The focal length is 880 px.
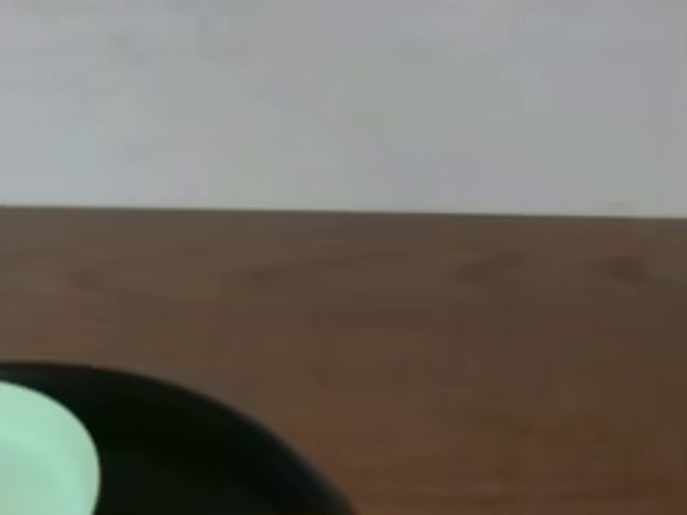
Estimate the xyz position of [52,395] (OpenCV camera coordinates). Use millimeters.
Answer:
(-129, 62, 401)

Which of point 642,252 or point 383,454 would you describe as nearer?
point 383,454

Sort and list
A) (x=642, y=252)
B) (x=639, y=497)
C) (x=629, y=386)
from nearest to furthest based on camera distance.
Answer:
(x=639, y=497) → (x=629, y=386) → (x=642, y=252)

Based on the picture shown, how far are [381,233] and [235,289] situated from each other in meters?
0.116

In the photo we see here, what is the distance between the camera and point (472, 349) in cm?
45.8

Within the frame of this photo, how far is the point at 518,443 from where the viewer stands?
0.384 metres

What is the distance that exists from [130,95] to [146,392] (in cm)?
27.3

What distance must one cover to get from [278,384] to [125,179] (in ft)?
0.852

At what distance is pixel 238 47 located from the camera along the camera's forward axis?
1.922ft

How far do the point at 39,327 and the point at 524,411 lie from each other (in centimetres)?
27.0

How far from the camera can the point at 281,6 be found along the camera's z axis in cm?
57.2

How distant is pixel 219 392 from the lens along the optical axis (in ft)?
1.422

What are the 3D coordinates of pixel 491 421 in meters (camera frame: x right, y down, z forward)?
(0.070, 0.077, 0.400)

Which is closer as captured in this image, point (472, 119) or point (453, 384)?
point (453, 384)

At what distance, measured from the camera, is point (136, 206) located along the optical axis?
2.114 ft

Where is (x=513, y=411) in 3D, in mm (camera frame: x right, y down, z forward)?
(81, 73, 408)

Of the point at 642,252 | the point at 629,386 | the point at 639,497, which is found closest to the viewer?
the point at 639,497

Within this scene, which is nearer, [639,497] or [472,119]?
[639,497]

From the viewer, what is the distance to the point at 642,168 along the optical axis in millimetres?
590

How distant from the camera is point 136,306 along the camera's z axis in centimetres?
51.6

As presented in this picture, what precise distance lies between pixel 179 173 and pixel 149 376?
0.216m

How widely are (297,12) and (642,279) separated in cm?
27.3

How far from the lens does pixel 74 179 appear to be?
64.0 centimetres
